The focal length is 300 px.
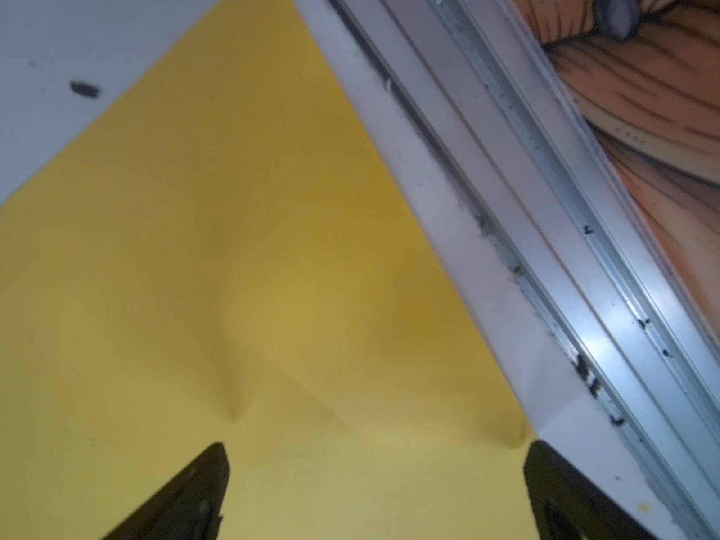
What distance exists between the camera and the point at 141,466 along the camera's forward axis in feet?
0.41

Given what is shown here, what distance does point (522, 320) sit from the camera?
10.3 centimetres

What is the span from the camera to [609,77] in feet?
0.30

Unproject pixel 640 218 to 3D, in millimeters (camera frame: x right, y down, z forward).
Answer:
(104, -18, 107)

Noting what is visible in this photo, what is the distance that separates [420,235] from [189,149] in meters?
0.08

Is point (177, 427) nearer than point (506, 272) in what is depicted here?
No

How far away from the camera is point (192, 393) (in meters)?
0.12

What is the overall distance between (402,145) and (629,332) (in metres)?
0.11

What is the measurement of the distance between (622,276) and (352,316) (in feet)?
0.34

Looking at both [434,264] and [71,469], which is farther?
[71,469]

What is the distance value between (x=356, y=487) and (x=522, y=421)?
6.9cm

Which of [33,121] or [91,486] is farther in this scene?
[91,486]

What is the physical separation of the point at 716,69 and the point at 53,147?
18.8 cm

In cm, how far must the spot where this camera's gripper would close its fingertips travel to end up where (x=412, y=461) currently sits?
3.0

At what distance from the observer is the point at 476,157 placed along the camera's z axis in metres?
0.10

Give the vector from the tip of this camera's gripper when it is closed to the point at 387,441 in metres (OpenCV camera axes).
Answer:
(0.005, 0.007, 0.021)

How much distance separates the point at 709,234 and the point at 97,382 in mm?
224

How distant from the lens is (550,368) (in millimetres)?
104

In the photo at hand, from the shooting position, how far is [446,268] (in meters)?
0.10

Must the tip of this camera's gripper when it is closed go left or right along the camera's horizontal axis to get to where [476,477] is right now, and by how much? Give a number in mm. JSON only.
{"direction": "right", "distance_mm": 39}

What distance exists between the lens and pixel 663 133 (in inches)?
3.49

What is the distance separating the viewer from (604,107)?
99 mm

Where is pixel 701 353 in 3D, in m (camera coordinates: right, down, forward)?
(0.136, 0.031, 0.111)

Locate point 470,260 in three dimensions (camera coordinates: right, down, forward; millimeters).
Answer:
(37, -3, 99)

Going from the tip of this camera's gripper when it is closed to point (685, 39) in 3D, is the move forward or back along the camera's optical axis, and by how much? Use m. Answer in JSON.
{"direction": "back", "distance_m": 0.021}
